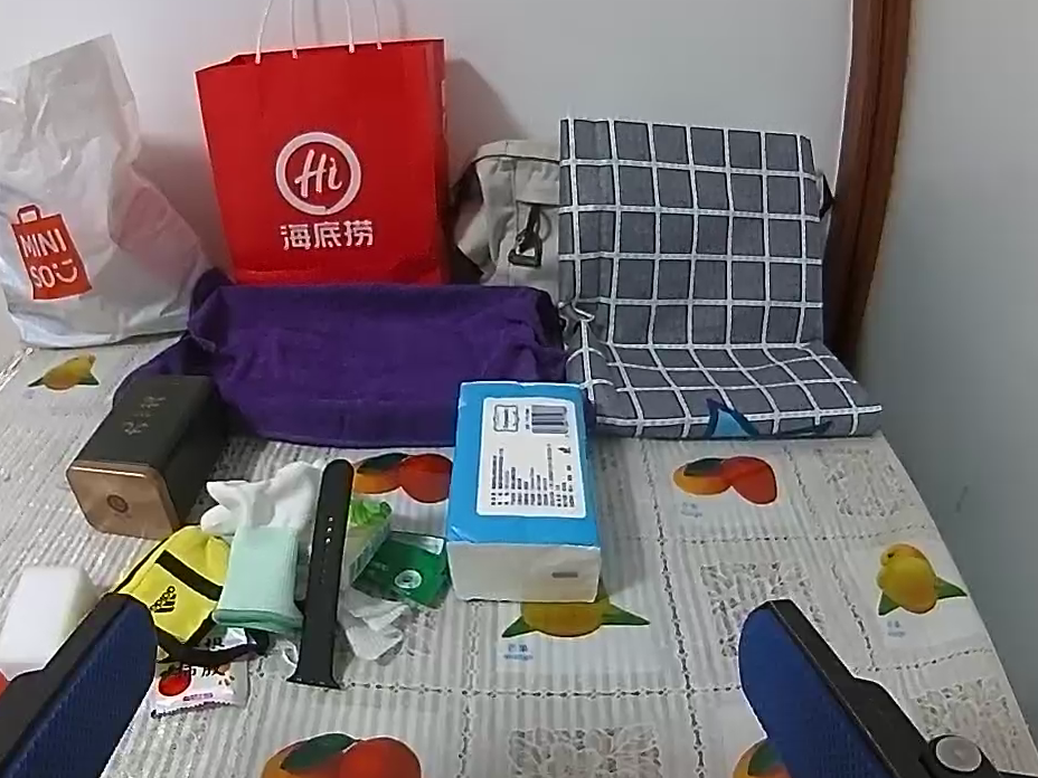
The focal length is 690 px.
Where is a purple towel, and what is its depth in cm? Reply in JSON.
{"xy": [308, 362], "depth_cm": 64.0}
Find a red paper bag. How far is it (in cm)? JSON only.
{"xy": [326, 145], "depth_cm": 61.8}
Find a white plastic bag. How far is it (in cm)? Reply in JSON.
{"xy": [96, 261], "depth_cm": 60.4}
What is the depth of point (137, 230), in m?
0.618
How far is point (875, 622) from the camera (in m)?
0.368
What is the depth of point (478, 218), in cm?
68.7
